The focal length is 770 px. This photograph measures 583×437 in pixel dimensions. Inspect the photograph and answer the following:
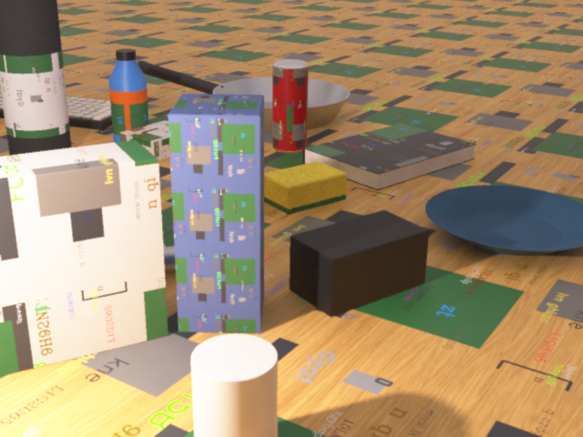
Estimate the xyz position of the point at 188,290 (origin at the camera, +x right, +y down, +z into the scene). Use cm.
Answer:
(-8.9, 6.3, 66.4)

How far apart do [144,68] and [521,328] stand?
947 millimetres

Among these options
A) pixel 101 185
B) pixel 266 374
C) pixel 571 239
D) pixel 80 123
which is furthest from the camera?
pixel 80 123

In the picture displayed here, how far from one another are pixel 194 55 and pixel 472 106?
0.752 m

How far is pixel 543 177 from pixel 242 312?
0.584 meters

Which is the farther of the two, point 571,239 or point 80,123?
point 80,123

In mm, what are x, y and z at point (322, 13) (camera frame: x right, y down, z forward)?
(108, -704, 2634)

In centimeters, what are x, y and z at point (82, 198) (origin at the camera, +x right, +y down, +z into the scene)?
(-16.1, -1.6, 59.3)

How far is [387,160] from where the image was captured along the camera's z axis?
106.4 centimetres

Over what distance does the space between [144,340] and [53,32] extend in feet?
1.861

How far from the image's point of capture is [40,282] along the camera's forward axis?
23.68 inches

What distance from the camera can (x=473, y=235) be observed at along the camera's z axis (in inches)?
34.57

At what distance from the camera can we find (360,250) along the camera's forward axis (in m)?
0.704

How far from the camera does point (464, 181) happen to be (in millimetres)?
1059

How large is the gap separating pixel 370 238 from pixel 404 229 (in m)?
0.042

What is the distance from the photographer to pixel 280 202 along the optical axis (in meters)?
0.946

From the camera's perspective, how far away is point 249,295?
0.665 m

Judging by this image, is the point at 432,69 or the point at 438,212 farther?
the point at 432,69

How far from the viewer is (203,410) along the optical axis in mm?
486

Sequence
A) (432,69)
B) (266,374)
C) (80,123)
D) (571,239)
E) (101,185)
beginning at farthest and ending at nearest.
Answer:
(432,69) → (80,123) → (571,239) → (101,185) → (266,374)

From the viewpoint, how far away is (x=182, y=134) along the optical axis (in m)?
0.610
